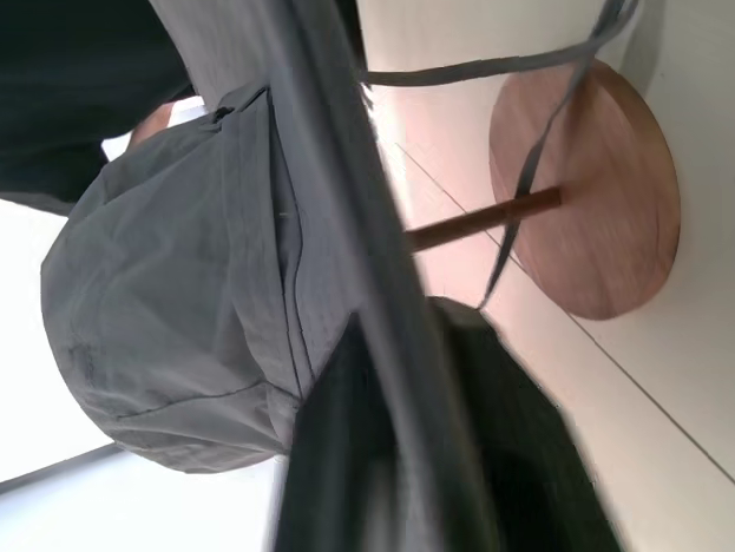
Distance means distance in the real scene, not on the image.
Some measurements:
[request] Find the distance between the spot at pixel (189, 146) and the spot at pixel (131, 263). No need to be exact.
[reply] 5 cm
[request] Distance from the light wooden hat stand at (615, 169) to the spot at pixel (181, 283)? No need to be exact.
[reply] 18 cm
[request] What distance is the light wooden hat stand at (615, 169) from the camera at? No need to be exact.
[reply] 20 cm
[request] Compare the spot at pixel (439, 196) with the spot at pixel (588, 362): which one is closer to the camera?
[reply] the spot at pixel (588, 362)
